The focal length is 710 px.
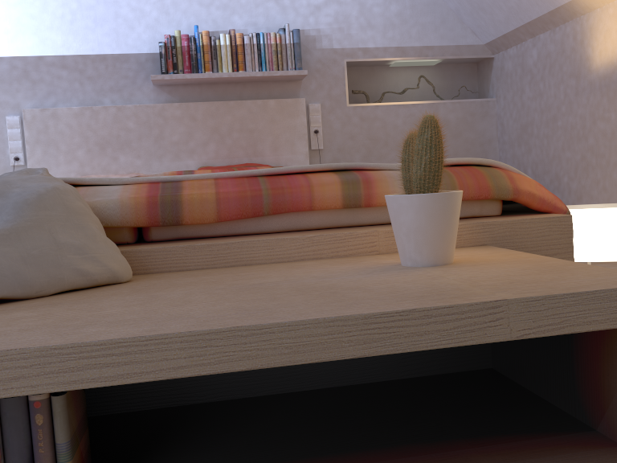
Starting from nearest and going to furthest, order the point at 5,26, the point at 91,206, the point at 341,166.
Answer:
1. the point at 91,206
2. the point at 341,166
3. the point at 5,26

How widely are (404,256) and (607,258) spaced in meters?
1.18

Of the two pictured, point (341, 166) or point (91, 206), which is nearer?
point (91, 206)

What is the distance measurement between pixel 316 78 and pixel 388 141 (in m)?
0.61

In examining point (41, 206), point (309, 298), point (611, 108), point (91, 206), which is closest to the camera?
point (309, 298)

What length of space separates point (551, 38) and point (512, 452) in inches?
134

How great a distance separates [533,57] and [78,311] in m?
3.72

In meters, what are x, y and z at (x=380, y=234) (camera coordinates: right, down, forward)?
(0.15, 0.01, 1.53)

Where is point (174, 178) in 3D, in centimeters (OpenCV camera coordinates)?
(-31, -12, 166)

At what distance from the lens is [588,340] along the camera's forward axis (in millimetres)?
1094

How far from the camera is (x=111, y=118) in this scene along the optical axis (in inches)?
167

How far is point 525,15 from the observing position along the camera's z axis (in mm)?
4019

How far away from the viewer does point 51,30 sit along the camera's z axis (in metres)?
4.27

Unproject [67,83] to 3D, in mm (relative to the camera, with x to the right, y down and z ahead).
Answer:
(-1429, -874, 4298)

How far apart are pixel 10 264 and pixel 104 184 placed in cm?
50

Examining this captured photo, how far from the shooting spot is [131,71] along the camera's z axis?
14.3ft

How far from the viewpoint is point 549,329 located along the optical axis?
906mm

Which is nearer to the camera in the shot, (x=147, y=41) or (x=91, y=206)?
(x=91, y=206)

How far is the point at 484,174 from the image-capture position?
1.69 meters

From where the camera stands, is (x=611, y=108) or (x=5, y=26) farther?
(x=5, y=26)

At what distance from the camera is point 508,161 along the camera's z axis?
460 centimetres

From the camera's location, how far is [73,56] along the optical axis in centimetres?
430

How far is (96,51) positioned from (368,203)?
10.5 feet
